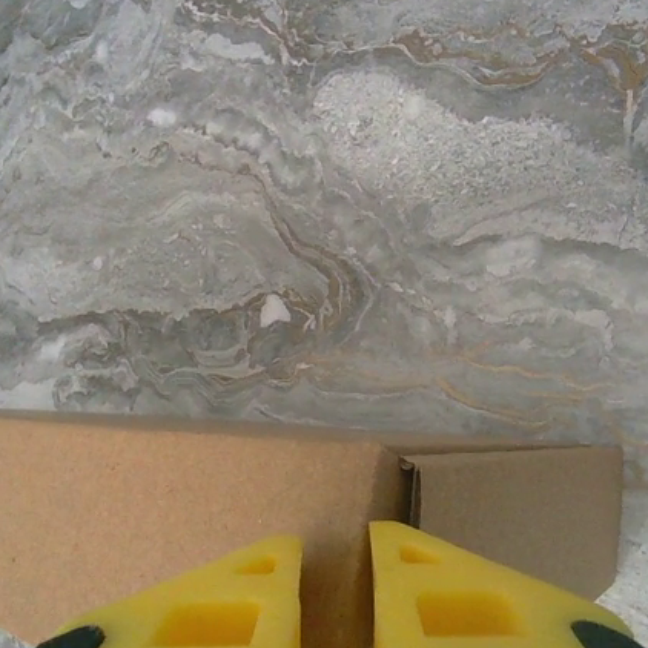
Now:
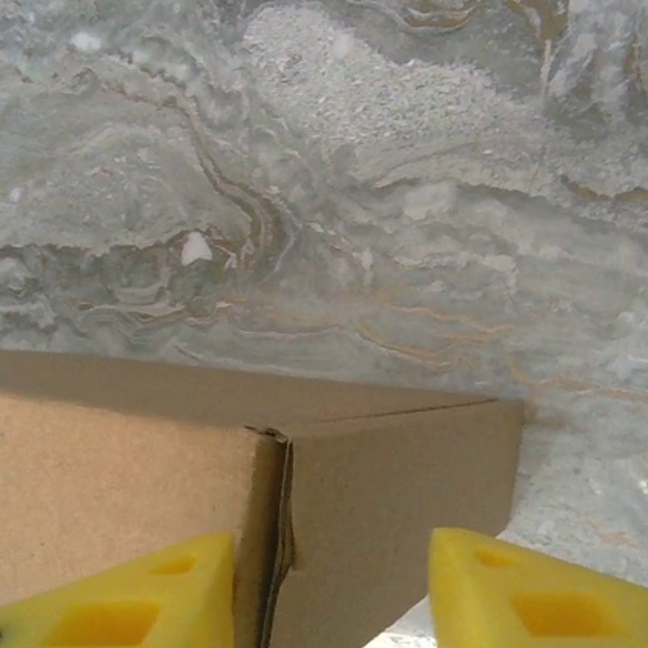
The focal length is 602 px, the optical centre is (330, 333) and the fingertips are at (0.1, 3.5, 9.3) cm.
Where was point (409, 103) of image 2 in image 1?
[485, 160]
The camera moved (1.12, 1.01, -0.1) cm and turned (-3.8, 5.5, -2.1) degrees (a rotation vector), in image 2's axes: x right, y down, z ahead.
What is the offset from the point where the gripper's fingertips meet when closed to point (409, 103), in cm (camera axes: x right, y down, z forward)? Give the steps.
Match in image 1: (485, 160)
Lens distortion: small
With the camera's turn undone = (485, 160) rotated by (3.8, -5.5, 2.1) degrees = (434, 125)
Disparity in x = 434 - 409 = 25 px
Pixels from centre = 434 - 330 = 104 px
Depth = (focal length · move right - pixels from centre · move ahead) / disparity = (602 · 1.12 - 104 · (-0.1)) / 25 = (674.24 - (-10.4)) / 25 = 684.64 / 25 = 27.4 cm
Right of the camera = (x - centre x) · depth / focal length = (409 - 330) · 27.4 / 602 = 3.6 cm
Down from the camera = (y - centre y) · depth / focal length = (103 - 333) · 27.4 / 602 = -10.5 cm
Offset = (right, down, depth) - fingertips = (3.6, -10.5, 27.4) - (0.1, 3.5, 9.3) = (3.5, -14.0, 18.1) cm
Is that point where the fingertips would close? no
